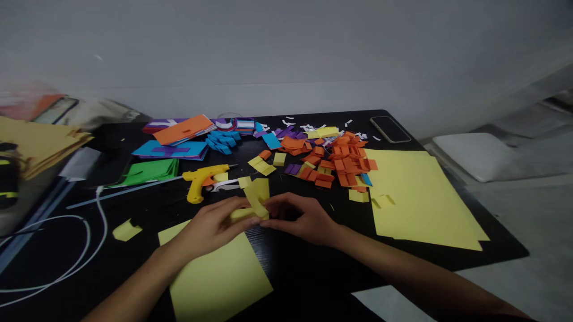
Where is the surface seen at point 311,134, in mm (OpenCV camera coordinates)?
(94, -101, 425)

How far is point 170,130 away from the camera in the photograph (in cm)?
39.1

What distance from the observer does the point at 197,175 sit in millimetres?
326

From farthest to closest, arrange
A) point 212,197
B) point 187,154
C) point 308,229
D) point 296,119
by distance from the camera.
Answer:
point 296,119
point 187,154
point 212,197
point 308,229

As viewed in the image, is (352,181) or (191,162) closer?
(352,181)

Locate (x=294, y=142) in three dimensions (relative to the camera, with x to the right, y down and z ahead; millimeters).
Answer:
(44, -70, 426)

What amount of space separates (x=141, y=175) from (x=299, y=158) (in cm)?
39.3

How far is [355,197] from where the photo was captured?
1.105ft

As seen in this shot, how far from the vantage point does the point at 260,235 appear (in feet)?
1.549

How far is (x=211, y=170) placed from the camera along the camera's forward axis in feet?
1.120

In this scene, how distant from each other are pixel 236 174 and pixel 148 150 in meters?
0.247

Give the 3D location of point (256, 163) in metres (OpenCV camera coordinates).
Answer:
(-0.063, 0.011, 0.377)

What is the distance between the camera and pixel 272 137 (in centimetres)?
43.5

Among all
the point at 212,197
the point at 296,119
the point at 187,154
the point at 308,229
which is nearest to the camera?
the point at 308,229

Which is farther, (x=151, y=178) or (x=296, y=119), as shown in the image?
(x=296, y=119)

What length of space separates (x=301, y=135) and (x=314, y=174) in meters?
0.172

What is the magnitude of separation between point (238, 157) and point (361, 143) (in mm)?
354

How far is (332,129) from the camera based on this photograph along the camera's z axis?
1.432 ft

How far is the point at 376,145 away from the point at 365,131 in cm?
7.6

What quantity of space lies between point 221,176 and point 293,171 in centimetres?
18.3

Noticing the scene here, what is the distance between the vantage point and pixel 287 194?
24.0 cm

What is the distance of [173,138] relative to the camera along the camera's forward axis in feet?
1.230
